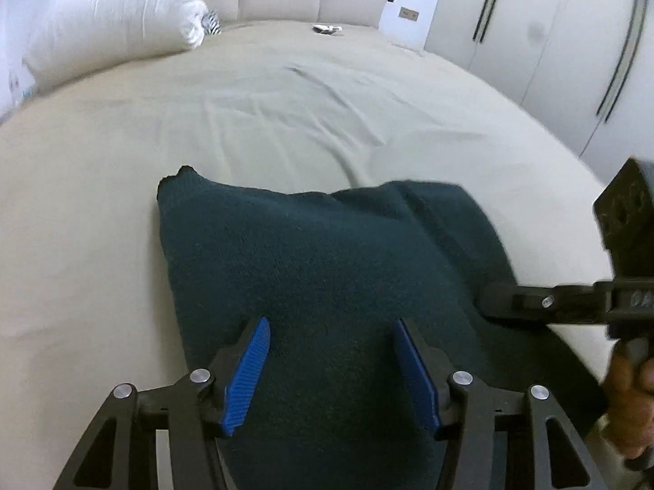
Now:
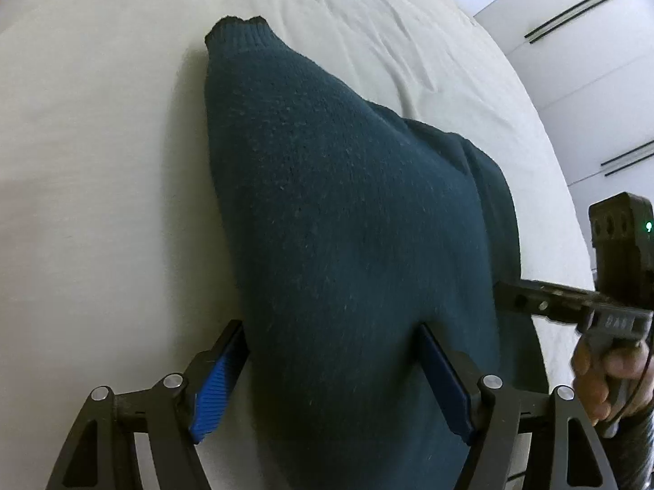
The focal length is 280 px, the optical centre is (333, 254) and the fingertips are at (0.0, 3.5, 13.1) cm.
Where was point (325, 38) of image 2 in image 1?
[261, 148]
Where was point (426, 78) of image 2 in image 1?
[372, 137]
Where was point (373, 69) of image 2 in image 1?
[312, 155]
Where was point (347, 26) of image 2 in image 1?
[284, 125]
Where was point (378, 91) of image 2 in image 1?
[319, 174]
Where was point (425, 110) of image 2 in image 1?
[374, 169]
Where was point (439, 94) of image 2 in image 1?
[389, 145]
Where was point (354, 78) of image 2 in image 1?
[291, 175]
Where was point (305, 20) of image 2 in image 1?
[241, 139]
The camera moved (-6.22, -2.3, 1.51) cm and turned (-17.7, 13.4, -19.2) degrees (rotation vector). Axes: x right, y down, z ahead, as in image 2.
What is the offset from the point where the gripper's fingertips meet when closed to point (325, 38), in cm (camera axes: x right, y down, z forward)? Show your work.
Match in image 1: (261, 148)
Lens distortion: significant, but it mostly cancels in the depth
With the camera's turn undone = (261, 148) rotated by (17.7, -13.4, 19.2) degrees = (232, -22)
Shift in x = 232 − 325 = -93 px
Pixels from centre = 232 − 333 = -101 px
Depth = (focal length × move right − pixels from centre × move ahead) / shift = (280 × (-6.22) − (-101) × 1.51) / (-93) = (-1741.6 − (-152.51)) / (-93) = -1589.09 / (-93) = 17.1 cm
Right of the camera ≈ -0.7 cm
Down from the camera ≈ -17.0 cm
From the fingertips = (right, down, depth) − fingertips = (-0.7, -17.0, 17.1) − (0.0, 3.5, 13.1) = (-0.7, -20.5, 4.0) cm
Between the fingers? no
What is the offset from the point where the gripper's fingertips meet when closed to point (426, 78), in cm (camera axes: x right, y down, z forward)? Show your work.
Match in image 1: (372, 137)
Lens distortion: too large to triangulate
Estimated depth ≈ 23.9 cm
Right of the camera ≈ 9.7 cm
Down from the camera ≈ -18.5 cm
From the fingertips = (right, down, depth) − fingertips = (9.7, -18.5, 23.9) − (0.0, 3.5, 13.1) = (9.7, -22.0, 10.8) cm
Between the fingers? no
